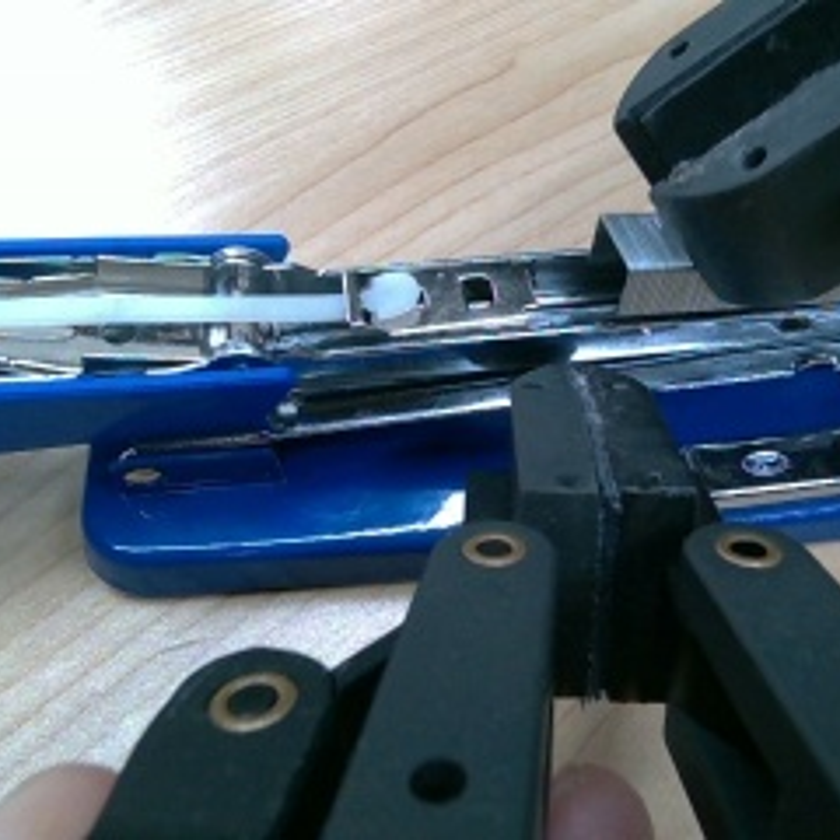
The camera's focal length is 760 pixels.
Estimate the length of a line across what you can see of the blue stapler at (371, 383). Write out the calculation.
True span ≈ 4.4 cm
Opposite edges: (367, 266), (378, 578)
Span in pixels = sqrt((378 - 367)^2 + (578 - 266)^2) = 312 px
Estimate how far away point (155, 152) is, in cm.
16.0
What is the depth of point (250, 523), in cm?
10.4
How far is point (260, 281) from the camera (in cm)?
10.0
